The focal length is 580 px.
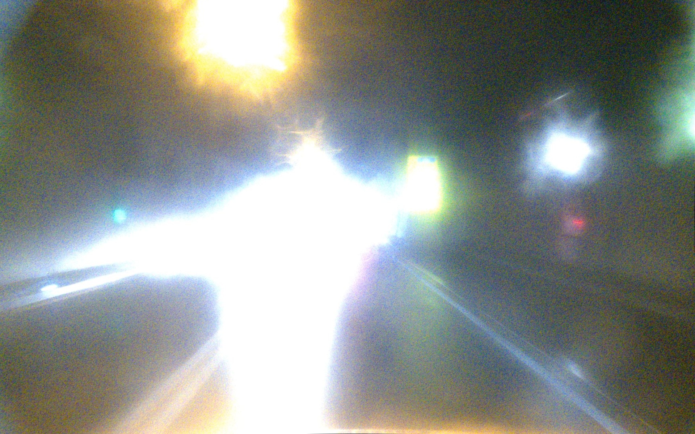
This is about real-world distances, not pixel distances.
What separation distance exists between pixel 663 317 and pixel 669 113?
4.53 metres

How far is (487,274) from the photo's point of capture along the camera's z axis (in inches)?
1283

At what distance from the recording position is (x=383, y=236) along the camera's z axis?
33.3 m

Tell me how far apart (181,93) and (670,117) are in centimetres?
1207

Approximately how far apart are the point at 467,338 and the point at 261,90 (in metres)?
20.8

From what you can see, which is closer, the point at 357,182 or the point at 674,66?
the point at 674,66

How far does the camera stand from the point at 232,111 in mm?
21715

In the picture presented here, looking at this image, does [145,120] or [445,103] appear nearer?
[145,120]

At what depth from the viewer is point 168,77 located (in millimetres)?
15157

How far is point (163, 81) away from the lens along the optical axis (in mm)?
15014

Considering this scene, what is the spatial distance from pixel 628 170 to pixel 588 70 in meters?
2.34

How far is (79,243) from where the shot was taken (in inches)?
572

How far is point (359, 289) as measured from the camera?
33243 millimetres

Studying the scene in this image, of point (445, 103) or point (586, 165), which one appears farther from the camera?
point (445, 103)

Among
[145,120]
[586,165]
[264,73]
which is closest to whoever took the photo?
[586,165]

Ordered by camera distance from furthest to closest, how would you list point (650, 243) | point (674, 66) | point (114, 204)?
point (114, 204) → point (650, 243) → point (674, 66)

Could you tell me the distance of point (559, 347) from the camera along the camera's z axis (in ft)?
22.7

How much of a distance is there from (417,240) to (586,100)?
20347mm

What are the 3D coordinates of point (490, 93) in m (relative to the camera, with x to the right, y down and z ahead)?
(7.59, -6.30, 32.31)

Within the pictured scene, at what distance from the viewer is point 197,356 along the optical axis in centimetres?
623

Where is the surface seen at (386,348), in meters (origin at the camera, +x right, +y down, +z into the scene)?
(1.83, 7.17, 32.62)

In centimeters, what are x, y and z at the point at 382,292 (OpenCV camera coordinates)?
(167, 426, 3320)

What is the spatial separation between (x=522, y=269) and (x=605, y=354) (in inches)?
363
